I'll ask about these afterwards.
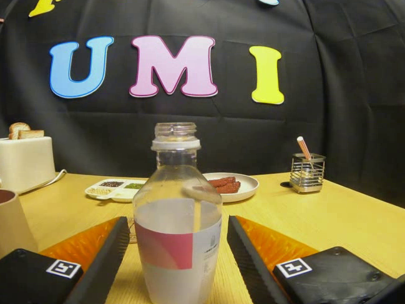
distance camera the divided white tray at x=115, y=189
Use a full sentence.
The divided white tray at x=115, y=189 has a depth from the camera of 44cm.
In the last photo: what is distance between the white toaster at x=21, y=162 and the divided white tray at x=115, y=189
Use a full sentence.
Measured point to point, the white toaster at x=21, y=162 and the divided white tray at x=115, y=189 are 27cm apart.
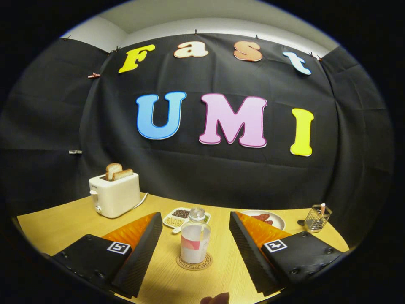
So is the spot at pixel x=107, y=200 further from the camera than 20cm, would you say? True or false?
true
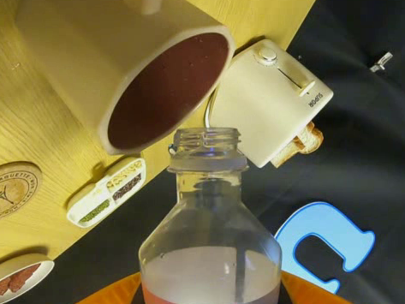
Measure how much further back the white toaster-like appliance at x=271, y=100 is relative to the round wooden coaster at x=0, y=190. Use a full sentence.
Subtracting the depth of the round wooden coaster at x=0, y=190 from that of the white toaster-like appliance at x=271, y=100 gives 21cm.
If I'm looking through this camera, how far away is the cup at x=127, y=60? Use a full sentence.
By my estimate, the cup at x=127, y=60 is 9cm from the camera.
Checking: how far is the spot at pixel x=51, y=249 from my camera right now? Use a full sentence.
The distance from the camera to the spot at pixel x=51, y=249 comes out to 41cm.
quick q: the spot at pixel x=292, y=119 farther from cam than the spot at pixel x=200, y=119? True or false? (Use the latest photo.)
false
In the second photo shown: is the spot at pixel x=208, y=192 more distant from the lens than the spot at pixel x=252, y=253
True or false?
true
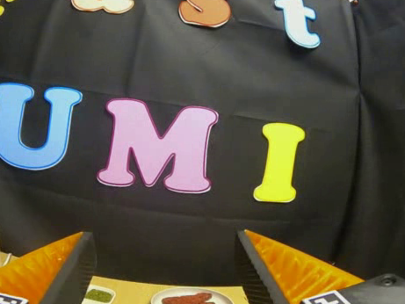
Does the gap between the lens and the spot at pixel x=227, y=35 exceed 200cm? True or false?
false
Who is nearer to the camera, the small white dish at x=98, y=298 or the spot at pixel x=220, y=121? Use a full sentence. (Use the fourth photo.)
Between the spot at pixel x=220, y=121 and the small white dish at x=98, y=298, the nearer to the camera turns out to be the small white dish at x=98, y=298.
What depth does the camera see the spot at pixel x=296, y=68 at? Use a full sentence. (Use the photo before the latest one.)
From the lens, the spot at pixel x=296, y=68 is about 43cm away.
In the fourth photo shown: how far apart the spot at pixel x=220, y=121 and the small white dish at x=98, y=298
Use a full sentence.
The Euclidean distance from the spot at pixel x=220, y=121 to the small white dish at x=98, y=298 measures 68cm.
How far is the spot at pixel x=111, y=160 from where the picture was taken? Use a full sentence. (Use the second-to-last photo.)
The depth of the spot at pixel x=111, y=160 is 36cm.
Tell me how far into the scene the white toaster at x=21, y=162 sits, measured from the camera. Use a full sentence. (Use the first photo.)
Measured from the camera, the white toaster at x=21, y=162 is 37cm away.
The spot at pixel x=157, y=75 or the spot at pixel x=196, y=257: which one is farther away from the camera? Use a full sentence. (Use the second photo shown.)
Between the spot at pixel x=196, y=257 and the spot at pixel x=157, y=75, the one that lies farther from the camera is the spot at pixel x=157, y=75.
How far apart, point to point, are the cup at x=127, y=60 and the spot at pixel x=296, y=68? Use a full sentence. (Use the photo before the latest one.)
The actual distance between the cup at x=127, y=60 and the spot at pixel x=296, y=68 is close to 40cm.
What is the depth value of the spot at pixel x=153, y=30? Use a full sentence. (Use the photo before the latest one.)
From the lens, the spot at pixel x=153, y=30 is about 9cm away.
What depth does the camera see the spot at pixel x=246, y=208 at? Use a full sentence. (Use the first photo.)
The camera depth at the spot at pixel x=246, y=208 is 40cm.
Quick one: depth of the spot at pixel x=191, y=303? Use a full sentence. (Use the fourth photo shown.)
The range from the camera to the spot at pixel x=191, y=303 is 60cm.
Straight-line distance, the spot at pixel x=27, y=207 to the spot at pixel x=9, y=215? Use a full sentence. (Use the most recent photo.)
The distance separating the spot at pixel x=27, y=207 and the spot at pixel x=9, y=215 is roughly 8cm.
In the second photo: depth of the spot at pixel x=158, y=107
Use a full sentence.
The spot at pixel x=158, y=107 appears at a camera distance of 73cm.
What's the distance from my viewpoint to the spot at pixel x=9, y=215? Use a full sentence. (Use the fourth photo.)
The spot at pixel x=9, y=215 is at a depth of 77cm.
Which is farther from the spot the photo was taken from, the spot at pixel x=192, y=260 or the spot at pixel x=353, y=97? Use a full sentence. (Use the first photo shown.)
Of the spot at pixel x=192, y=260 and the spot at pixel x=353, y=97, the camera is farther from the spot at pixel x=353, y=97.
